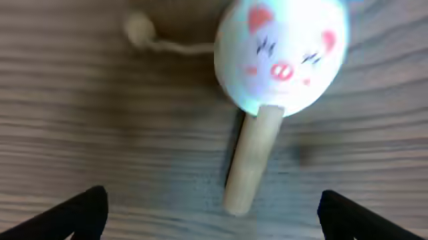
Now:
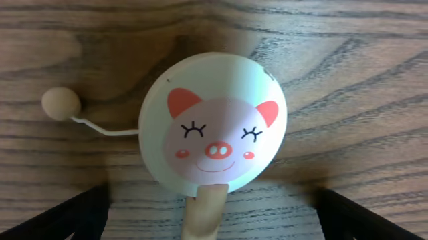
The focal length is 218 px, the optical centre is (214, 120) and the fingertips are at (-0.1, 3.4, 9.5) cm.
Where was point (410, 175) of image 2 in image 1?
out of view
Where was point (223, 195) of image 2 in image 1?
[279, 118]
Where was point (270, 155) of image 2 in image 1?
[323, 87]
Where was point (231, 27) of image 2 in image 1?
out of view
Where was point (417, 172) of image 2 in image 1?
out of view
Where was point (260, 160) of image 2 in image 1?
[313, 88]
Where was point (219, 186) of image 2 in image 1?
[277, 107]
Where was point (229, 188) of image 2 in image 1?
[284, 112]
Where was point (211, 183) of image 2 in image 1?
[271, 103]
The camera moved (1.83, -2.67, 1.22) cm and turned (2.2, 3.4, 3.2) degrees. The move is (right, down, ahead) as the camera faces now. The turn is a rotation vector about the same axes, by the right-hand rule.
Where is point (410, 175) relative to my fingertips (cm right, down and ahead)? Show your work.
Same point in image 1: out of view, so can't triangulate
Depth ≈ 9.6 cm
Right of the camera = (x - centre x) * depth / focal length = (410 - 214) * 9.6 / 218 = 8.6 cm
Down from the camera = (y - centre y) * depth / focal length = (175 - 120) * 9.6 / 218 = 2.4 cm
Offset = (right, down, depth) - fingertips = (8.6, 2.4, 9.6) - (-0.1, 3.4, 9.5) = (8.7, -1.0, 0.1) cm
Would the fingertips close on that exact spot? no
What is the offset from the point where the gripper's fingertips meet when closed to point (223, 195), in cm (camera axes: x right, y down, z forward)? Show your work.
Same point in image 1: (279, 118)
Lens distortion: small
Corrected for the turn = (279, 118) rotated by (-2.2, -3.4, -3.2) degrees = (265, 123)
Shift in y = 123 - 195 = -72 px
Pixels from centre = 123 - 120 = 3 px
Depth = (focal length * move down - pixels from centre * move ahead) / shift = (218 * (-2.67) - 3 * 1.22) / (-72) = (-582.06 - 3.66) / (-72) = -585.72 / (-72) = 8.1 cm
Right of the camera = (x - centre x) * depth / focal length = (223 - 214) * 8.1 / 218 = 0.3 cm
Down from the camera = (y - centre y) * depth / focal length = (195 - 120) * 8.1 / 218 = 2.8 cm
Offset = (right, down, depth) - fingertips = (0.3, 2.8, 8.1) - (-0.1, 3.4, 9.5) = (0.4, -0.6, -1.4) cm
Would the fingertips close on that exact spot? maybe
